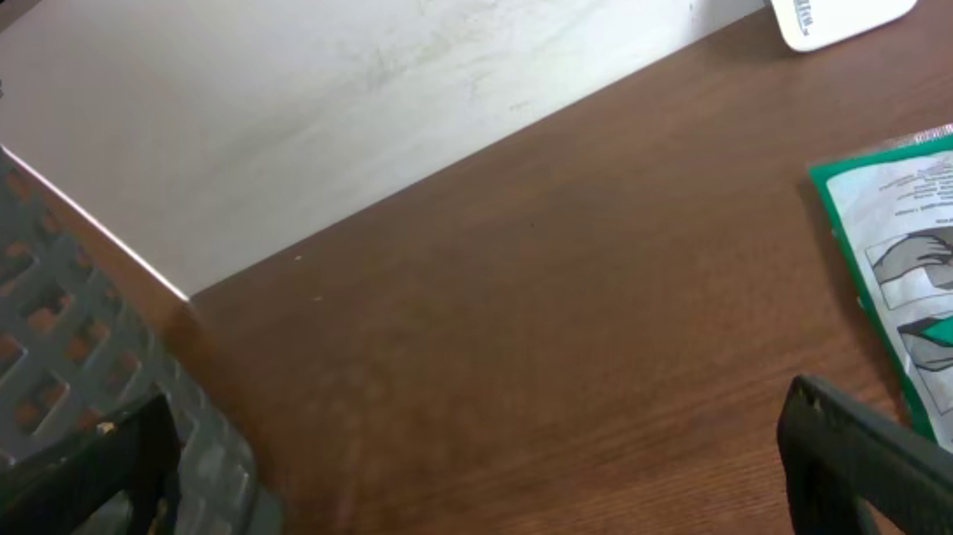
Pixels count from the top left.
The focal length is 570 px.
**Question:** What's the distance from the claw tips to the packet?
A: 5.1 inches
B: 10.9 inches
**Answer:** B

